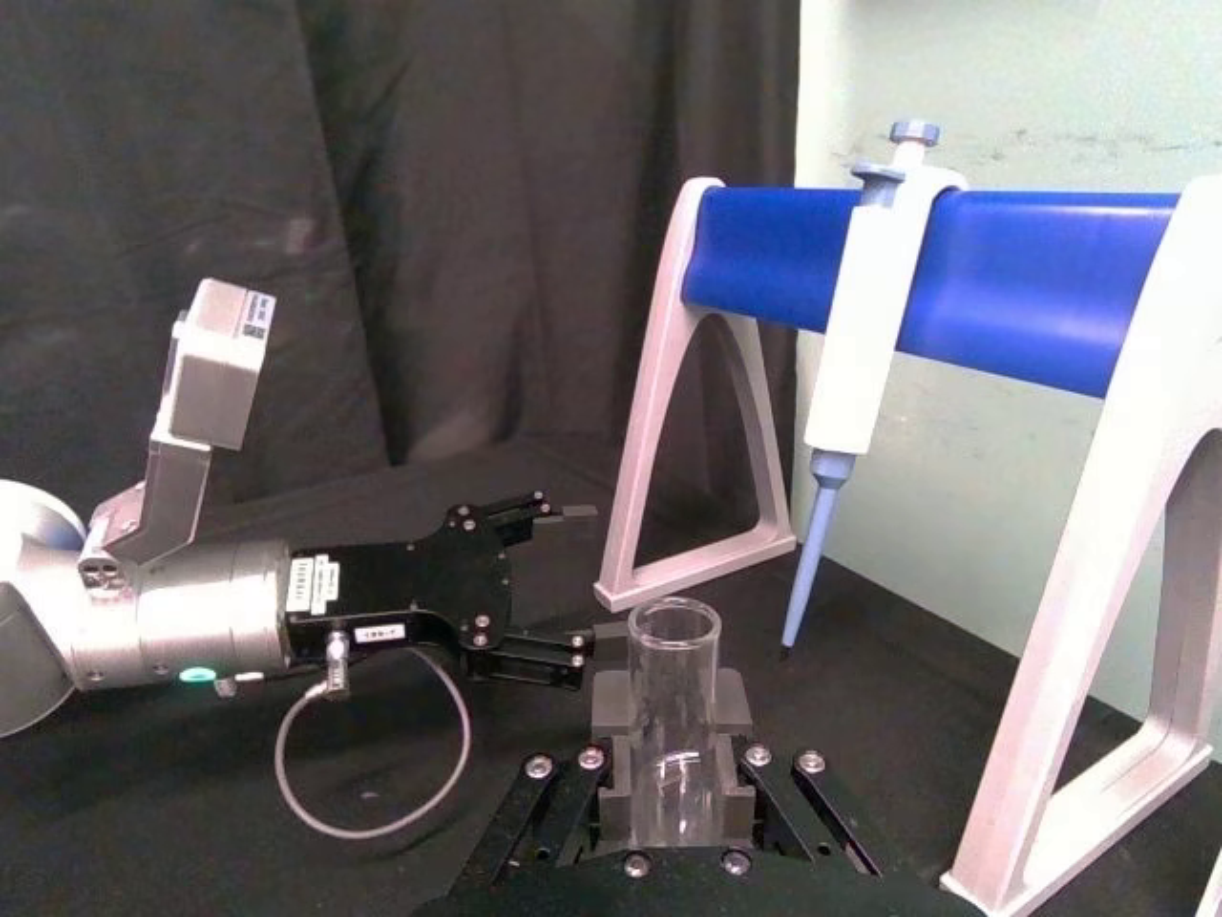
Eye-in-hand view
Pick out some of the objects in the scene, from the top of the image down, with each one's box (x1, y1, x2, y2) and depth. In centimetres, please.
- black curtain: [0, 0, 798, 512]; 73.8 cm
- blue and white rack: [596, 138, 1222, 915]; 25.9 cm

